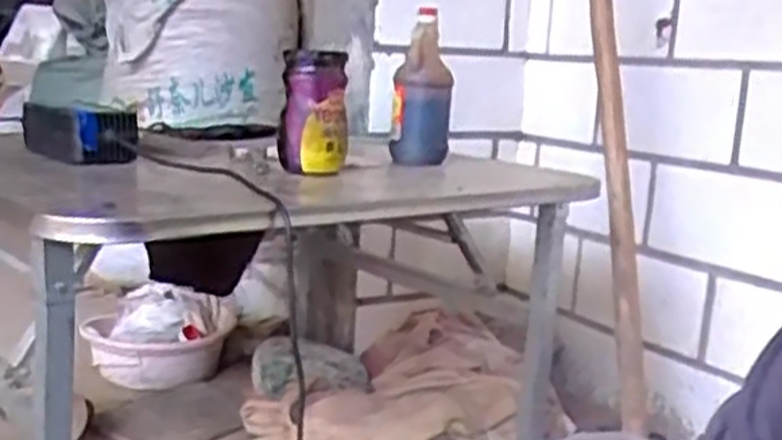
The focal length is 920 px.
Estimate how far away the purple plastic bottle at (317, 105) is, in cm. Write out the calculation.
Opposite edges: (313, 50), (312, 175)
Actual span ≈ 15.7 cm
Apparent span = √((313 − 312)² + (175 − 50)²) = 125 px
Distance from the camera = focal length × actual span / apparent span = 920 × 15.7 / 125 = 115.6 cm
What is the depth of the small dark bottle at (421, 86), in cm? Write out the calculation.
Opposite edges: (429, 6), (418, 165)
Actual span ≈ 22.5 cm
Apparent span = √((429 − 418)² + (165 − 6)²) = 159 px
Distance from the camera = focal length × actual span / apparent span = 920 × 22.5 / 159 = 130.2 cm
